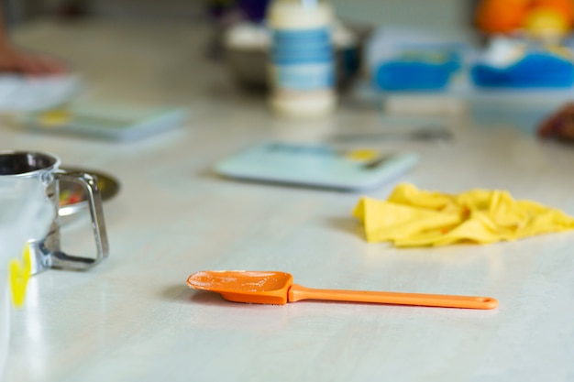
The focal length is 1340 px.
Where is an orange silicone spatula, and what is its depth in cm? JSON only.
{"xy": [297, 292], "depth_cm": 110.9}
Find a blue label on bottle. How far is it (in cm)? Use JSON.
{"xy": [303, 59], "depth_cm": 172.0}
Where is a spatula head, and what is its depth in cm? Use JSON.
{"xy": [245, 285], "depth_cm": 111.5}
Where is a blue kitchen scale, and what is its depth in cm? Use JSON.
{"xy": [316, 166], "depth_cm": 148.2}
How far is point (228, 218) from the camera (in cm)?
133.5
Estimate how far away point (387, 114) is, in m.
1.834
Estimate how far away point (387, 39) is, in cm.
207.3
